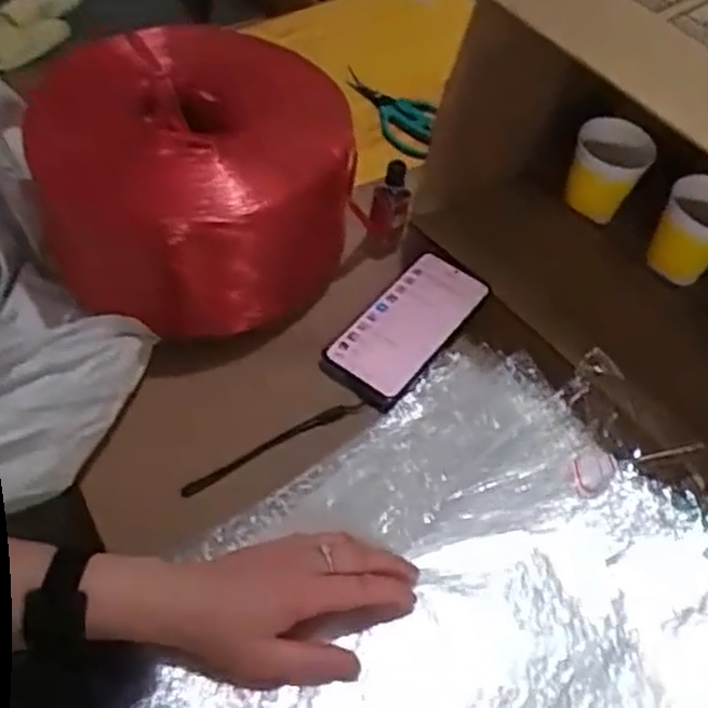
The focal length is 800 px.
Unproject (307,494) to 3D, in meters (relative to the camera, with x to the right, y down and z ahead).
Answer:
(-0.034, 0.103, 0.586)

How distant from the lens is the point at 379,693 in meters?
0.51

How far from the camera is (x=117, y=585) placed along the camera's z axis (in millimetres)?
503

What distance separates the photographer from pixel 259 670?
0.50 m

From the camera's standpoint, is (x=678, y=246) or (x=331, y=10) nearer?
(x=678, y=246)

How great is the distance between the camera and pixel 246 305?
2.170 ft

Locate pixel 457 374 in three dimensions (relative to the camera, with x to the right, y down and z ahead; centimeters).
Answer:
(8.1, 1.6, 62.3)

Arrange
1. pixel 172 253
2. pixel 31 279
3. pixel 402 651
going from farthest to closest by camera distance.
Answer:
pixel 31 279
pixel 172 253
pixel 402 651

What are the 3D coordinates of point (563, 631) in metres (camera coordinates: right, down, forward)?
(0.144, 0.191, 0.549)

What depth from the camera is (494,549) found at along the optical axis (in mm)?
573

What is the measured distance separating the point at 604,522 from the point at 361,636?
19.9 cm

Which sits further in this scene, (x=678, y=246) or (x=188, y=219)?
(x=678, y=246)

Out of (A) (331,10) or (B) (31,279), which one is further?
(A) (331,10)

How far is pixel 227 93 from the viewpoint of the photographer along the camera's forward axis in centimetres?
67.2

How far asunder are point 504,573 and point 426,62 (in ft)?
3.00

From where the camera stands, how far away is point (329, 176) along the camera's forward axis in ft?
1.96

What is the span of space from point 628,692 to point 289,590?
236 mm

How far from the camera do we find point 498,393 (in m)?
0.62

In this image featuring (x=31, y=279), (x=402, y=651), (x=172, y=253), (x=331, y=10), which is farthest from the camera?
(x=331, y=10)

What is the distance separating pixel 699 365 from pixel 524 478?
0.30 metres

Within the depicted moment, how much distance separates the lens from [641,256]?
77.9cm

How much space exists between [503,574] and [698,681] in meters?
0.14

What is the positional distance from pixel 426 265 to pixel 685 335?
0.28 metres
